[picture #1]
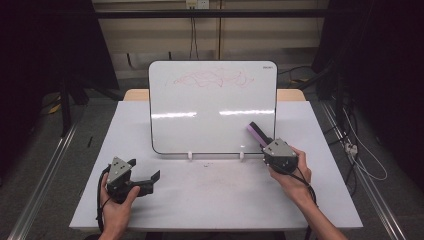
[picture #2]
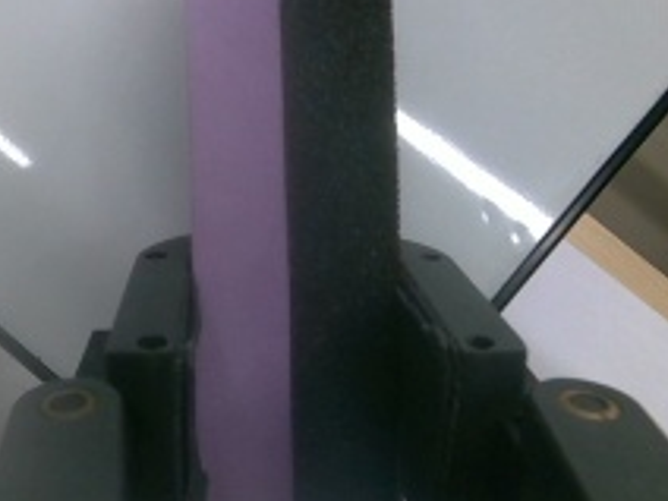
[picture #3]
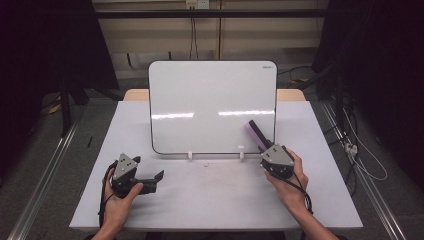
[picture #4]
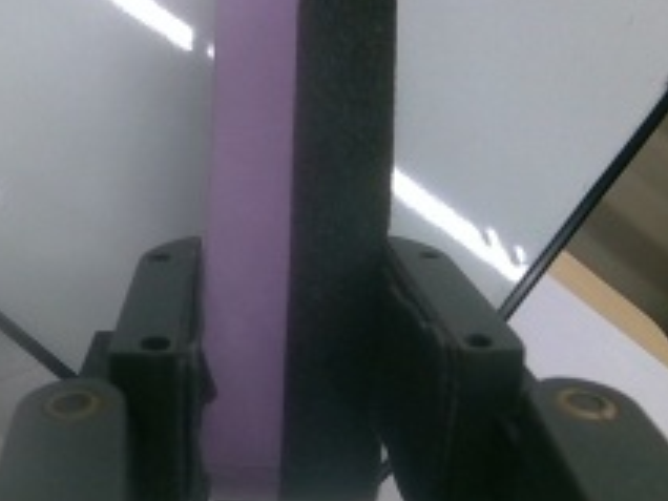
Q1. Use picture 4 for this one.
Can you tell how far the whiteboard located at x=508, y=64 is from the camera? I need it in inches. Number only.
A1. 6.2

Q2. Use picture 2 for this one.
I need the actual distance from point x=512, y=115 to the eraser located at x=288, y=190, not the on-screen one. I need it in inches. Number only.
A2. 3.0

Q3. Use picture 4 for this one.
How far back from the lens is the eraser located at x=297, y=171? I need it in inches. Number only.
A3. 3.7

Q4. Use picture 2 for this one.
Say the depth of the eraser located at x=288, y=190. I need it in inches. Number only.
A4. 3.0

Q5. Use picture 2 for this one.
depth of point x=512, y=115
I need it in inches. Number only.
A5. 5.5

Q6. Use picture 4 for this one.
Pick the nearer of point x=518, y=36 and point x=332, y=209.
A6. point x=332, y=209

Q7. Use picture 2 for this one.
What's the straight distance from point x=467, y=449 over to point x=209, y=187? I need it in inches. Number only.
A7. 1.5

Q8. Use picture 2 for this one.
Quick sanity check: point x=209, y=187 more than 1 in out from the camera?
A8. Yes.

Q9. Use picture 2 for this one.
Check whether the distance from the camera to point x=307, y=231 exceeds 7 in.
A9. No.

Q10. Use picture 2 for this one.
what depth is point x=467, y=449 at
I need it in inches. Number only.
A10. 2.9

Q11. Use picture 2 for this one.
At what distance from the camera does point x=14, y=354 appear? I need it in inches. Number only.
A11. 5.1

